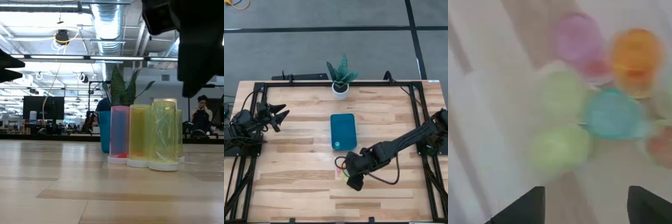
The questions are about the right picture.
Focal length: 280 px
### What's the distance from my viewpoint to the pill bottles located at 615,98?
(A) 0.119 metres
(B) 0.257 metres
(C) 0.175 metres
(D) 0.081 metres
(A) 0.119 metres

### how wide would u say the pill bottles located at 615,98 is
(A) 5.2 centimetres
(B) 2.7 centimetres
(B) 2.7 centimetres

